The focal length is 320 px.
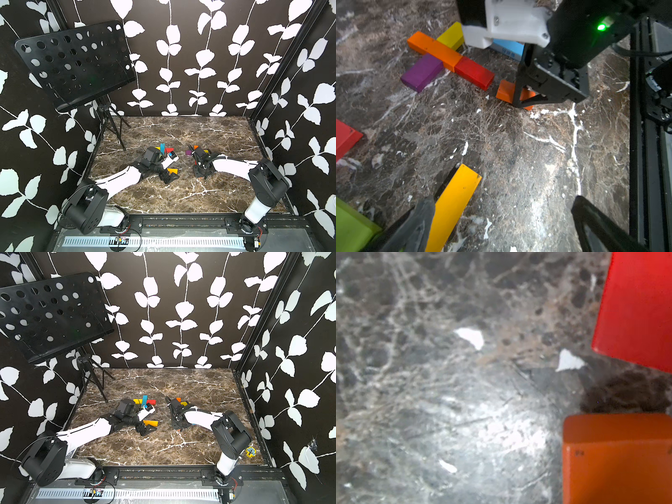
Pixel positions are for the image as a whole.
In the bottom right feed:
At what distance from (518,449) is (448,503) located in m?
0.031

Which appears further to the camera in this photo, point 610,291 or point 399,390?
point 399,390

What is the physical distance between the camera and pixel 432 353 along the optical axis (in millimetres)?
105

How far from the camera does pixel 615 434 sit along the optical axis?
0.252ft

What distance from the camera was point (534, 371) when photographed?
0.312 feet

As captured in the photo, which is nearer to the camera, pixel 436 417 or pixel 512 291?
pixel 512 291

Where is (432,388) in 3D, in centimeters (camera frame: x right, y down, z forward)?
(-1.9, 0.2, 10.8)

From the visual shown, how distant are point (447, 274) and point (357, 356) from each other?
1.46 inches

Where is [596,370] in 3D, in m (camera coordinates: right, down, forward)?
(0.026, -0.002, 0.088)

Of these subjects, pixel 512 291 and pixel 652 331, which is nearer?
pixel 652 331

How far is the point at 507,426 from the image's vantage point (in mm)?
103

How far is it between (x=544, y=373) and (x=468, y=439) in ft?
0.104

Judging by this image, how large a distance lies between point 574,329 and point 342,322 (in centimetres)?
6.7

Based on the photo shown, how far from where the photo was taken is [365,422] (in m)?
0.120

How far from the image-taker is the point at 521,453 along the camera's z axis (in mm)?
105

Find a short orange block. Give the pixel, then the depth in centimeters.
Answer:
[620,481], 7.6 centimeters

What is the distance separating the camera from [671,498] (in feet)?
0.244

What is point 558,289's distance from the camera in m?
0.086
